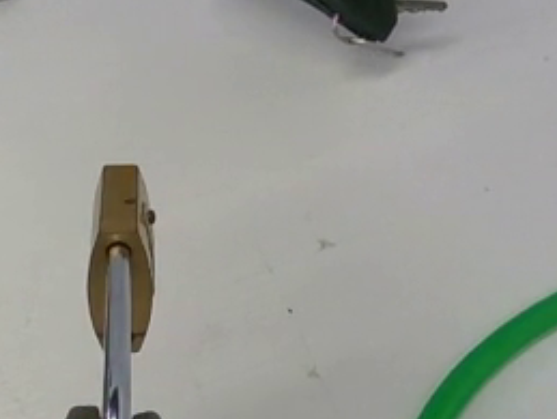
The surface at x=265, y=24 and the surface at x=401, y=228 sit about 13.7cm from each other.
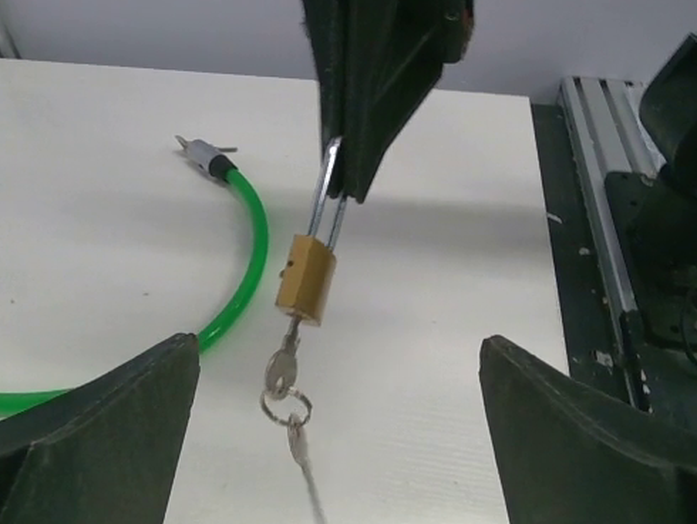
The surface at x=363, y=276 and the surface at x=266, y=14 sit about 42.2cm from each other.
